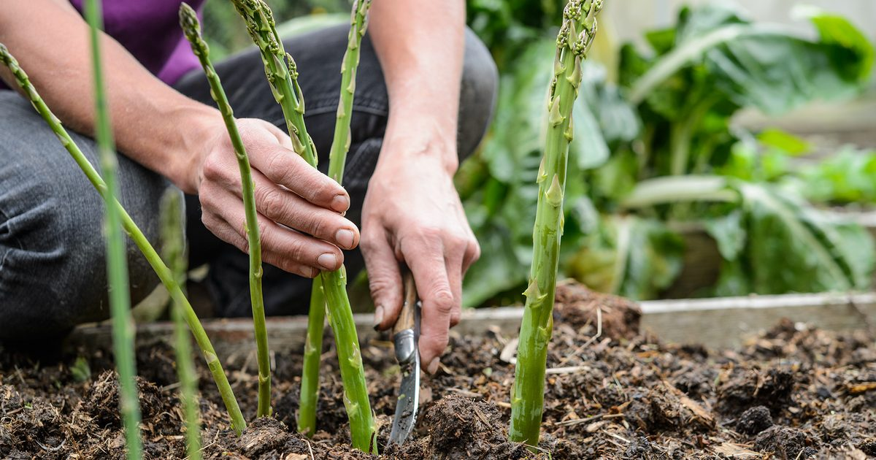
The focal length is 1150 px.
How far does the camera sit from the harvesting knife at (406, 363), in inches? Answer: 34 in
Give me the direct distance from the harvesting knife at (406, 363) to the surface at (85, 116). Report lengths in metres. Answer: 0.35 m
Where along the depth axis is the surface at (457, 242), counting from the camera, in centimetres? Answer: 90 cm
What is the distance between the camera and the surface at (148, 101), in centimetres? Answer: 94 cm
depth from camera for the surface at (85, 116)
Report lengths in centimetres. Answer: 97 cm
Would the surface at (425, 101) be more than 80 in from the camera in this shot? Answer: no
